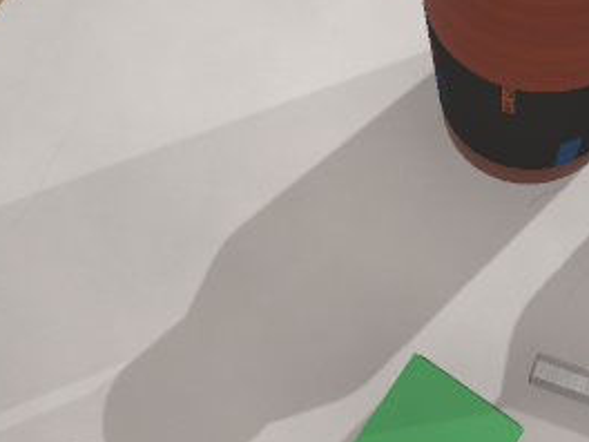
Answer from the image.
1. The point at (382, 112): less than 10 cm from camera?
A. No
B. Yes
A
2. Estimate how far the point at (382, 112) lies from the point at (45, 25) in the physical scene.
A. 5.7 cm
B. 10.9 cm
B
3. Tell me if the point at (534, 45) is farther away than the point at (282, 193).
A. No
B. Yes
A
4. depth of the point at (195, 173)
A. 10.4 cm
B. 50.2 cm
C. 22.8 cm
C
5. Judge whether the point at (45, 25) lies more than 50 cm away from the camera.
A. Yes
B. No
B
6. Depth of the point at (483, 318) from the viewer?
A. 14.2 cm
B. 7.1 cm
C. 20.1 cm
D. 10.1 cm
C
